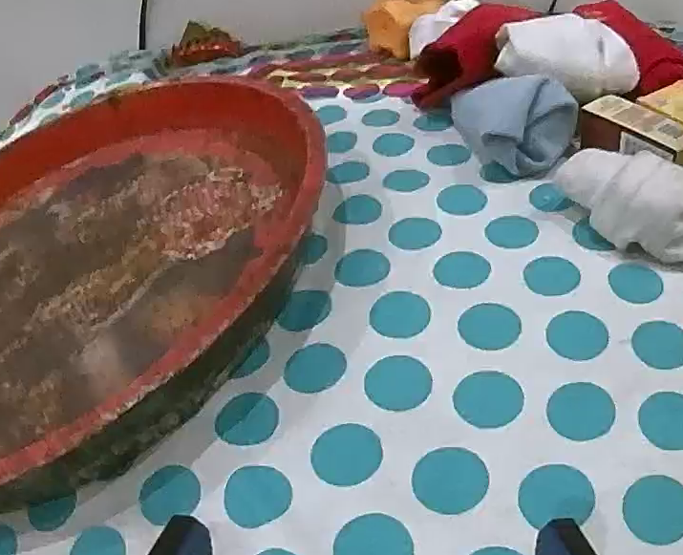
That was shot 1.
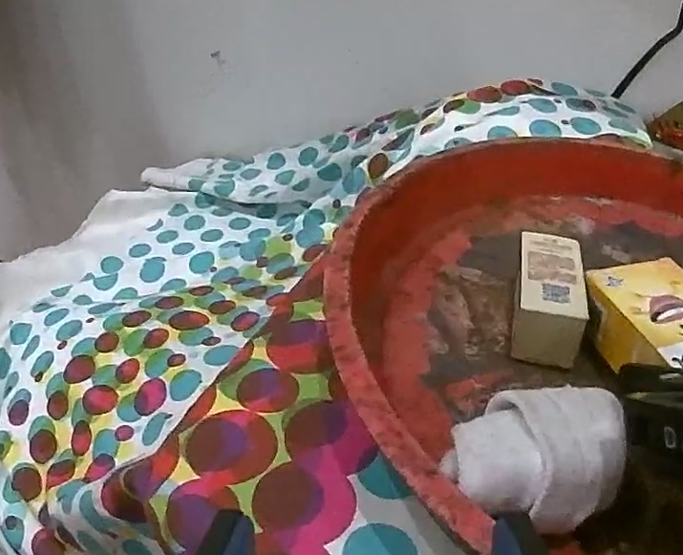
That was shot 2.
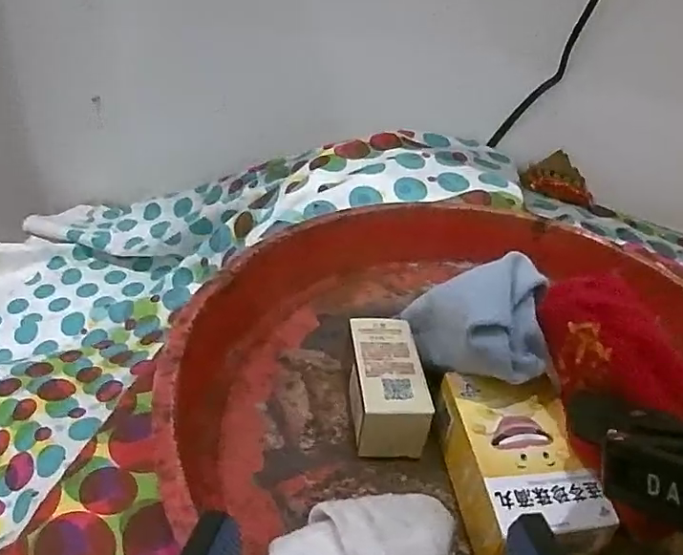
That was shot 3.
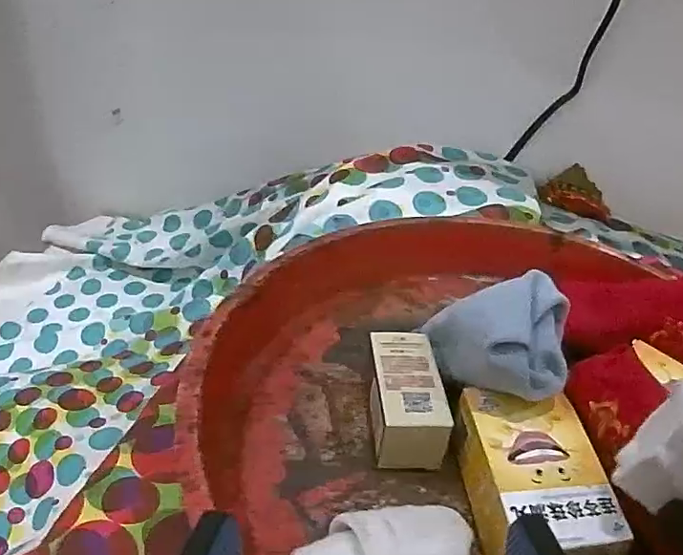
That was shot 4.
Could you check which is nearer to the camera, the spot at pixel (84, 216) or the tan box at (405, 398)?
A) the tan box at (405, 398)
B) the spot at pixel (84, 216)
A
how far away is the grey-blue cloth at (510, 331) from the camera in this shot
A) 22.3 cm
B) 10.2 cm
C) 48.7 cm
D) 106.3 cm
A
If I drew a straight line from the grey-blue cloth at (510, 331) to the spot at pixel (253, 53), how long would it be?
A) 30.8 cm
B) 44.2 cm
B
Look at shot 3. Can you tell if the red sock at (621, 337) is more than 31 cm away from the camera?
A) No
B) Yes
A
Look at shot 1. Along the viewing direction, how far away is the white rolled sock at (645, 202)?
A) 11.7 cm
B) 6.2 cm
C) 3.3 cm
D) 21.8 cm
D
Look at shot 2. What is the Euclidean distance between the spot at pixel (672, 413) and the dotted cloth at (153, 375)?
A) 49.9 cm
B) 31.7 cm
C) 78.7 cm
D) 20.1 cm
B
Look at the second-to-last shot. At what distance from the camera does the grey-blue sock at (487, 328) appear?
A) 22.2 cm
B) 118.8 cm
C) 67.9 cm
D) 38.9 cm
A
